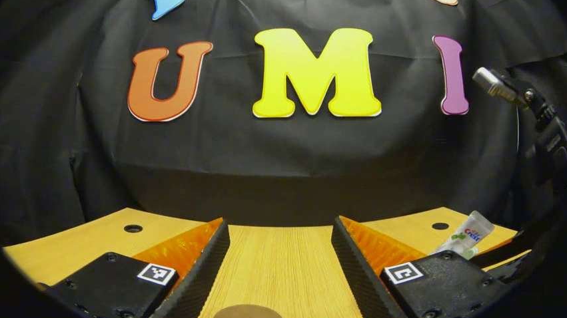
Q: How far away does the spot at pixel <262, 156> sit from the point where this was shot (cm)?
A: 54.5 cm.
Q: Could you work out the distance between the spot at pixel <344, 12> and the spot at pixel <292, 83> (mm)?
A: 339 mm.
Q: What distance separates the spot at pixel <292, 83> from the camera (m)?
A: 0.533 m.
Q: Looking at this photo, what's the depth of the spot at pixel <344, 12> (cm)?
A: 50.1 cm.
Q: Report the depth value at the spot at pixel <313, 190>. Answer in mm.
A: 558 mm.
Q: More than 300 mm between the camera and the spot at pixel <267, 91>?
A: Yes.
